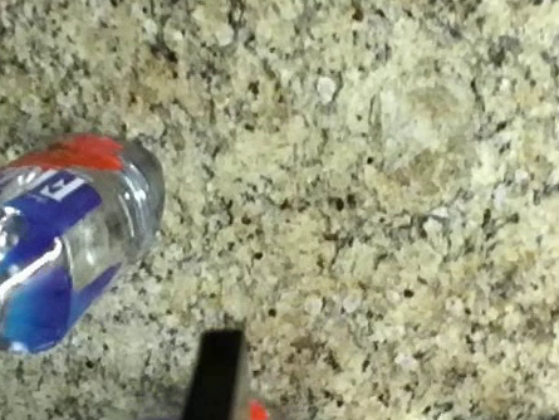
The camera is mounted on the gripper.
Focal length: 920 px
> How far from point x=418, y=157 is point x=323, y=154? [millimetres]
Taking depth into account, point x=323, y=154 and point x=418, y=157 are 48 millimetres apart.
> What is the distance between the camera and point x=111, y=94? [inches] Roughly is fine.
Point x=111, y=94 is at a depth of 19 inches.
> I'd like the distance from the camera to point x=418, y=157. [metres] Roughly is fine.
Point x=418, y=157 is at a depth of 0.45 metres.
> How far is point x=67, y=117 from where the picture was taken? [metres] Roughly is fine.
From the lens, point x=67, y=117 is about 0.49 metres away.
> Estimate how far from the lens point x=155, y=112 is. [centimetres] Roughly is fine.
The depth of point x=155, y=112 is 48 centimetres.
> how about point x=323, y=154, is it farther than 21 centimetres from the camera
yes
